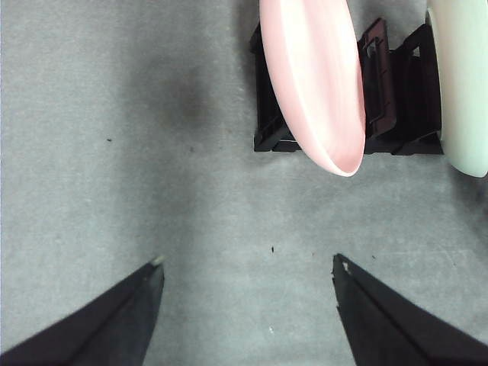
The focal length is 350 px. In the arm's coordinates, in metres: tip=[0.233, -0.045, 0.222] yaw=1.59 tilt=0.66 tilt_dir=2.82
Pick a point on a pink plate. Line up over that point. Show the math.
Pink plate: at (316, 85)
Spot straight below the gripper: (194, 272)
Error right in the image ≈ 0.097 m
Error up in the image ≈ 0.163 m
Image right, in the arm's axes = (cos(yaw), sin(yaw)) = (cos(1.59), sin(1.59)) = (-0.019, 1.000)
Image up, in the arm's axes = (-sin(yaw), cos(yaw)) = (-1.000, -0.019)
Move = error right × image right + error up × image up = 0.097 × (-0.019, 1.000) + 0.163 × (-1.000, -0.019) = (-0.165, 0.094) m
Target = tip + move = (0.233, -0.045) + (-0.165, 0.094) = (0.068, 0.049) m
Length of the move = √((-0.165)² + 0.094²) = 0.190 m
Lined up before moving (within 0.02 m)? 0.190 ≥ 0.02, so no
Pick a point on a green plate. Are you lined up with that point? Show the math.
Green plate: at (461, 76)
Spot straight below the gripper: (194, 272)
Error right in the image ≈ 0.186 m
Error up in the image ≈ 0.144 m
Image right, in the arm's axes = (cos(yaw), sin(yaw)) = (cos(1.59), sin(1.59)) = (-0.019, 1.000)
Image up, in the arm's axes = (-sin(yaw), cos(yaw)) = (-1.000, -0.019)
Move = error right × image right + error up × image up = 0.186 × (-0.019, 1.000) + 0.144 × (-1.000, -0.019) = (-0.148, 0.183) m
Target = tip + move = (0.233, -0.045) + (-0.148, 0.183) = (0.085, 0.138) m
Length of the move = √((-0.148)² + 0.183²) = 0.235 m
Lined up (within 0.02 m)? 0.235 ≥ 0.02, so no
